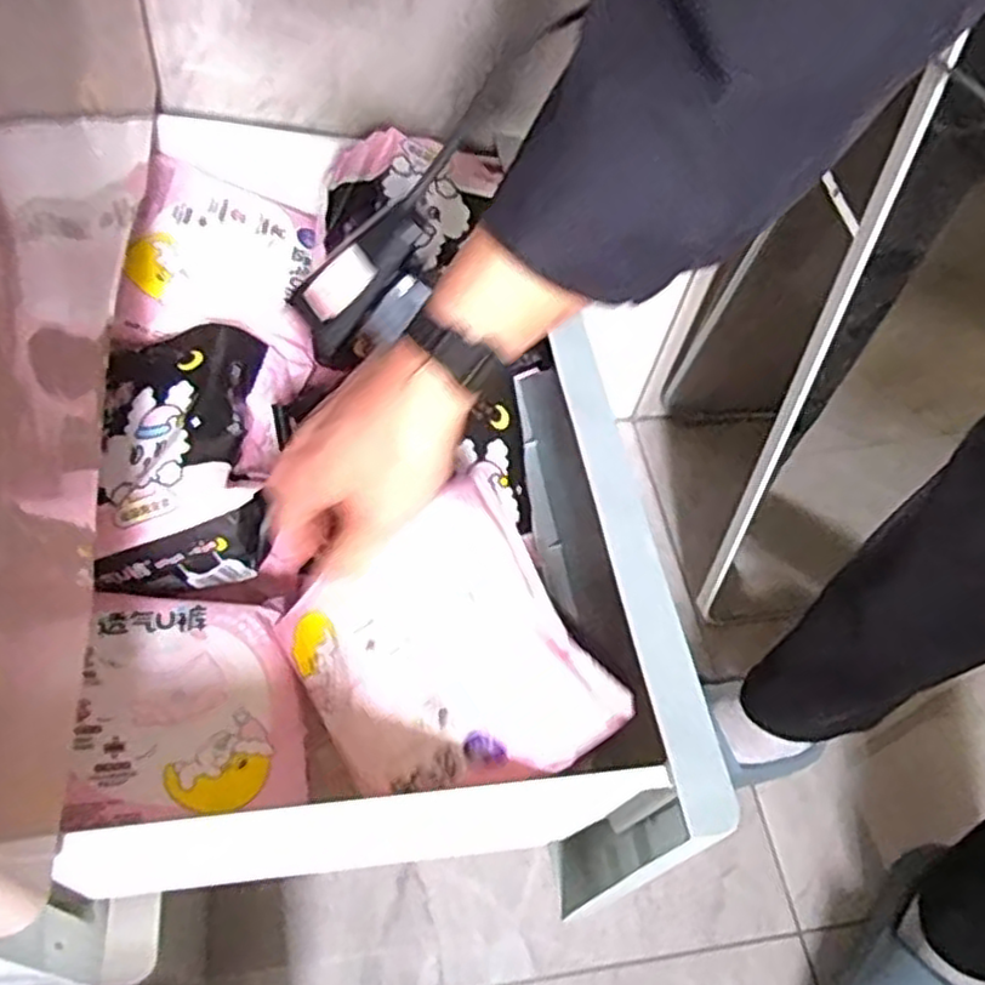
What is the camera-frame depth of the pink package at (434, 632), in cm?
43.9
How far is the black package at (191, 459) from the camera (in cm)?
52.7
